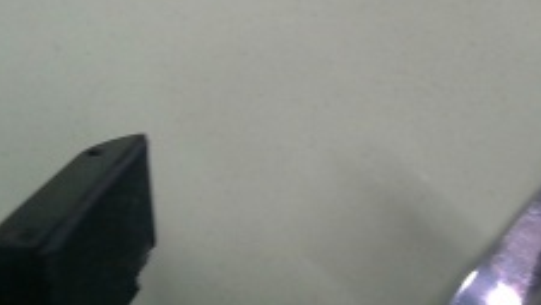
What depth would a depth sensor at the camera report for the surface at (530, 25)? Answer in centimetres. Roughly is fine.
Roughly 15 cm.
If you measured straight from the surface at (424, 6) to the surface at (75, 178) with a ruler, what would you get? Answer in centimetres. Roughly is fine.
Roughly 12 cm.
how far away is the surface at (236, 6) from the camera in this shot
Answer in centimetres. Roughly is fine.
Roughly 16 cm.
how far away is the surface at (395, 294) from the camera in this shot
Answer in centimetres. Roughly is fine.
Roughly 14 cm.
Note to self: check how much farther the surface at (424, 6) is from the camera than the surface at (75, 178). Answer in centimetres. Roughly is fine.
Roughly 7 cm.
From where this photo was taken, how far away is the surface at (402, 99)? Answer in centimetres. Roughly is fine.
Roughly 15 cm.
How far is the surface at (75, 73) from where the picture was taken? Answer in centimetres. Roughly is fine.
Roughly 16 cm.
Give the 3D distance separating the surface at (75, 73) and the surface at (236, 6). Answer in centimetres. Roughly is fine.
Roughly 5 cm.
